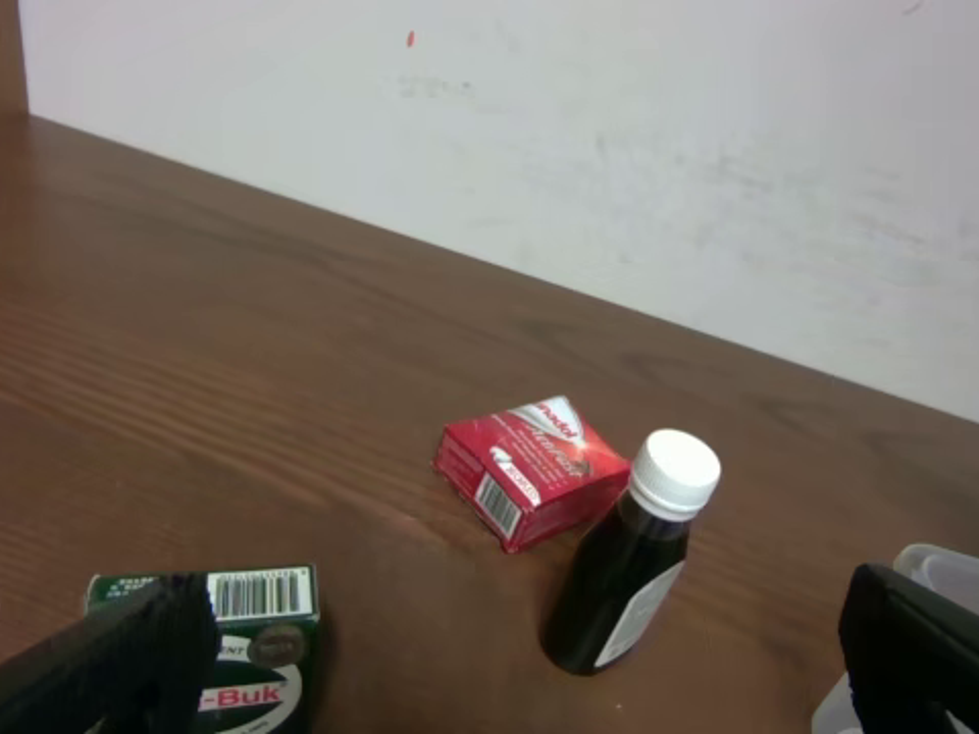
Where is the red box @ (529, 461) left-right relative to the gripper fingers, and how far? Use a full sentence.
Answer: Taken left-right from the claw, the red box @ (529, 461) is located 0.9 centimeters to the right.
Does aligning the hand with the white cap involve moving right? (yes/no)
Answer: Yes
Which way should I jog the tool to line it up with the bottle, left or right? Use a full sentence.
Answer: Relative to the gripper, the bottle is on the right.
Along the approach vector, what's the offset from the TCP to the red box @ (529, 461)? Use a full sentence.
Answer: The red box @ (529, 461) lies ahead of the gripper tips, along the gripper axis, by 21.1 centimeters.
How much up or down, in end-effector terms, separates the jaws' aim from the green box @ (255, 696)? Use a full sentence.
Answer: In the gripper frame, the green box @ (255, 696)'s up/down displacement from the approach line is 11.9 centimeters down.
With 8 centimeters more along my pointing direction, would I still be short of the white cap? (yes/no)
Answer: Yes
If we only count the gripper's forward direction, how far is the bottle from the fingertips? Use a full sentence.
Answer: In the gripper's forward direction, the gap from the tips to the bottle measures 12.7 centimeters.
